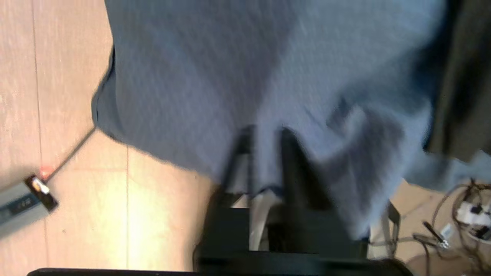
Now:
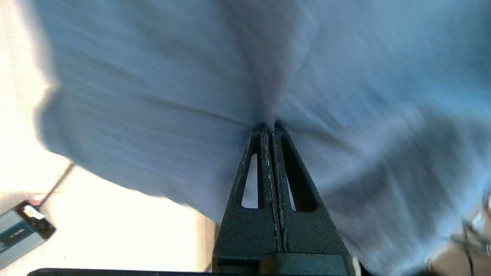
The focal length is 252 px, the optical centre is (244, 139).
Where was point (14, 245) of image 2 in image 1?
[18, 216]
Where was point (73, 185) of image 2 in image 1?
[79, 164]
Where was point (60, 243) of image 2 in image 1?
[61, 217]
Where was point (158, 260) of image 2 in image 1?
[151, 242]
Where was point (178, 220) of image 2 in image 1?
[173, 206]
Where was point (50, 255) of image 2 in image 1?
[51, 228]
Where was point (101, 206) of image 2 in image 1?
[103, 187]
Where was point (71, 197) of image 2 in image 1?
[76, 176]
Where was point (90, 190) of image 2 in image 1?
[94, 170]
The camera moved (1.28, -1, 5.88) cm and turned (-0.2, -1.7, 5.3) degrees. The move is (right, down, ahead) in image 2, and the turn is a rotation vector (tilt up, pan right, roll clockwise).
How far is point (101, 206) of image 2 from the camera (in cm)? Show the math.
In image 1: (103, 187)
Lens distortion: small
With the camera's turn undone = (103, 187) rotated by (0.2, 1.7, -5.3) degrees = (118, 198)
Disparity in x = 118 - 101 = 17 px
Pixels from centre = 118 - 244 = -126 px
Depth = (focal length * move right - pixels from centre * move ahead) / disparity = (252 * 1.28 - (-126) * 5.88) / 17 = (322.56 - (-740.88)) / 17 = 1063.44 / 17 = 62.6 cm
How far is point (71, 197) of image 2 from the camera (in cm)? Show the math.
In image 1: (76, 176)
Lens distortion: small
With the camera's turn undone = (76, 176) rotated by (0.2, 1.7, -5.3) degrees = (91, 189)
Disparity in x = 91 - 71 = 20 px
Pixels from centre = 91 - 244 = -153 px
Depth = (focal length * move right - pixels from centre * move ahead) / disparity = (252 * 1.28 - (-153) * 5.88) / 20 = (322.56 - (-899.64)) / 20 = 1222.2 / 20 = 61.1 cm
